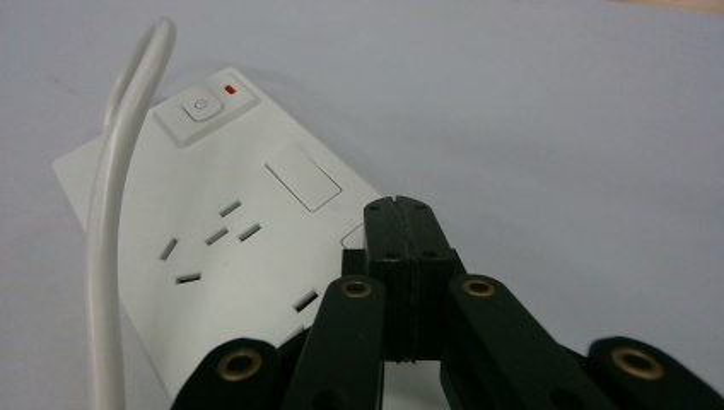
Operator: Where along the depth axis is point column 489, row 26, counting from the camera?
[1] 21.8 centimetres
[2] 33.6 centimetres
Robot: [1]
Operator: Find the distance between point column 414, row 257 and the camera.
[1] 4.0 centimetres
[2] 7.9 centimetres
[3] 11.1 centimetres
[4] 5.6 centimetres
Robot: [2]
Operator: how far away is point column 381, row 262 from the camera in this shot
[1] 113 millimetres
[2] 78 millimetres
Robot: [2]
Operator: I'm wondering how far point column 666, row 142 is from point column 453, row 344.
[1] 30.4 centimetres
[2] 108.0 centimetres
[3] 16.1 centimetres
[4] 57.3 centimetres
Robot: [3]
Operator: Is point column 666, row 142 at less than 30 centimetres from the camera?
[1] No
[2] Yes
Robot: [2]
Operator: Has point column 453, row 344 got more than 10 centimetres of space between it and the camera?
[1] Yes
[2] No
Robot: [2]
